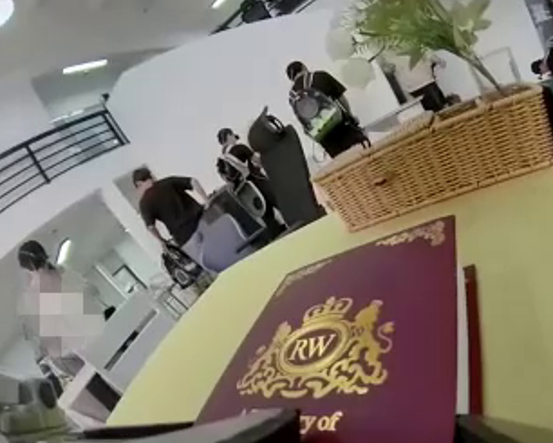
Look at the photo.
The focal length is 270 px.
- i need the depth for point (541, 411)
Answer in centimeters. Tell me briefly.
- Depth: 6.1 cm.
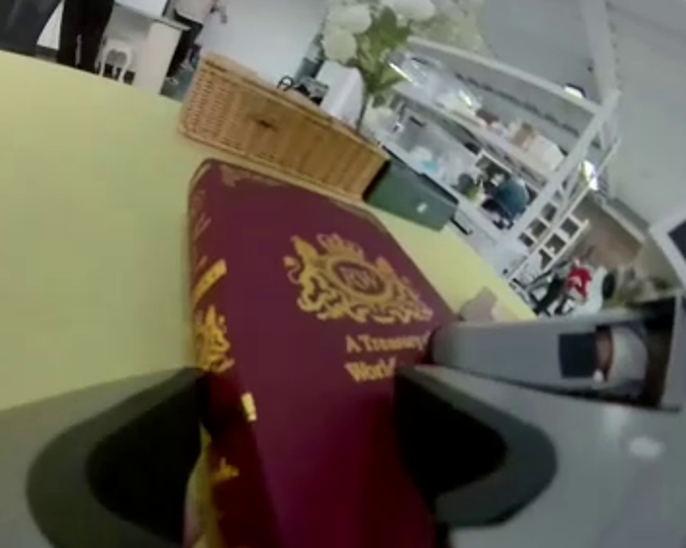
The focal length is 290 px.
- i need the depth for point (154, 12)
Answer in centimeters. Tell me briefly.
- Depth: 167.6 cm.
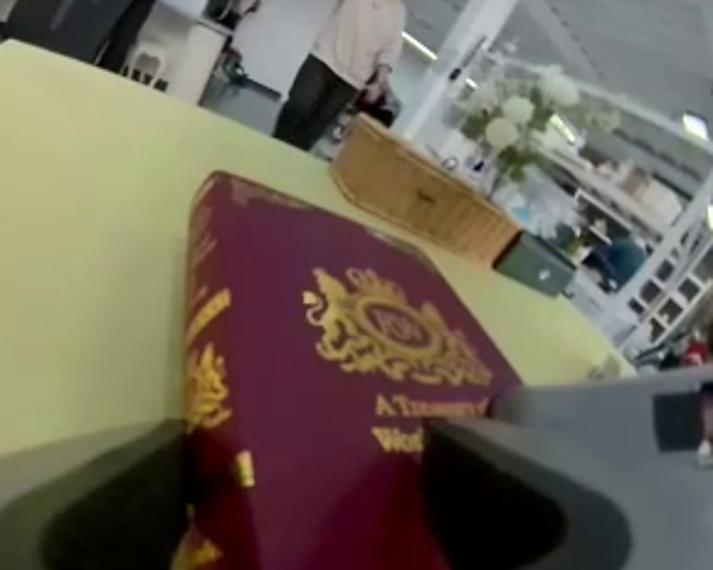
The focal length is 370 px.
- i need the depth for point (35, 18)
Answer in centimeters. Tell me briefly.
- Depth: 67.4 cm.
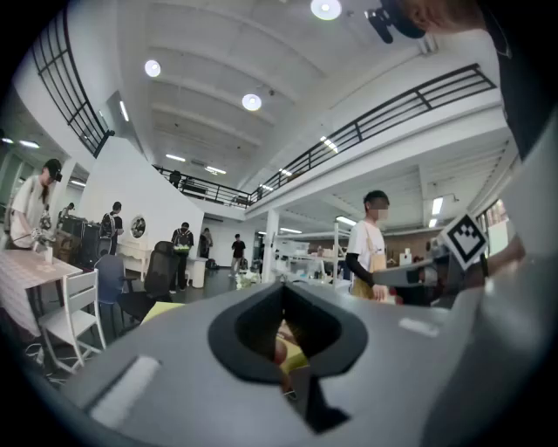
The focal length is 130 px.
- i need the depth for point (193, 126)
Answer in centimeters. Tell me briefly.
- Depth: 458.9 cm.
